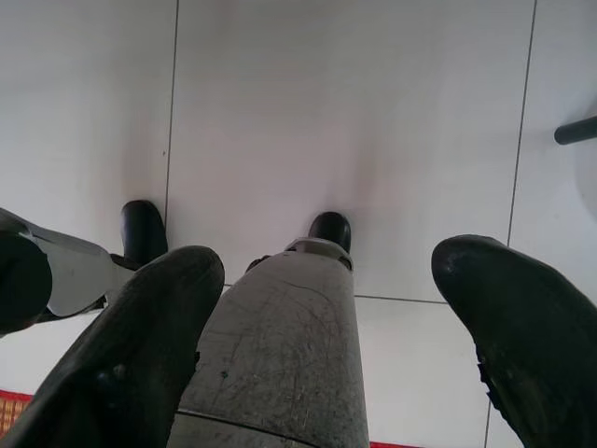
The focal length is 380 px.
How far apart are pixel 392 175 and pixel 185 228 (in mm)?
357

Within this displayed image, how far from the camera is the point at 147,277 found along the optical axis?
0.254 ft

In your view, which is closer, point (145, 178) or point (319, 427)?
point (319, 427)

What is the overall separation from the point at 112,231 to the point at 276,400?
0.648m

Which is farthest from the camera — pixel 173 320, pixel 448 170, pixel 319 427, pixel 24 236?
pixel 448 170

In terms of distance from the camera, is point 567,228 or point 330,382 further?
point 567,228

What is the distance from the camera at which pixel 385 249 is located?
0.628m

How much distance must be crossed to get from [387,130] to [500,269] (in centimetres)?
57.4

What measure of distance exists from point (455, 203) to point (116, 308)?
2.039 ft

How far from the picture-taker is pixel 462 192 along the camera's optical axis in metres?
0.615

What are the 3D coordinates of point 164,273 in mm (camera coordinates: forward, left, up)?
(80, 28, -11)

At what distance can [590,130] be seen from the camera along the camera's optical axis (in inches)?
21.25

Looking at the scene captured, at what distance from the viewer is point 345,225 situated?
60.9cm

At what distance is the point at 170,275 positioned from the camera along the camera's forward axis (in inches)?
3.14

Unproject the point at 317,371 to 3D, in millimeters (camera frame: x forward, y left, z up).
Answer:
(115, -7, -46)

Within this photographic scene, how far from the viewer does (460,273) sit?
0.089m

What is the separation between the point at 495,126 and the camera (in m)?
0.612

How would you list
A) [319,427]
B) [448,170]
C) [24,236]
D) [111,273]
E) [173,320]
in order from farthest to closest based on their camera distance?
[448,170], [111,273], [24,236], [319,427], [173,320]

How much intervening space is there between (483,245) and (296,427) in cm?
6.7

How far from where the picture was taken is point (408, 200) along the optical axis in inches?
24.42

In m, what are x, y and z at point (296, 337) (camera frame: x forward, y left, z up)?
(0.128, 0.000, -0.040)

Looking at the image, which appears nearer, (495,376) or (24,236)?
(495,376)
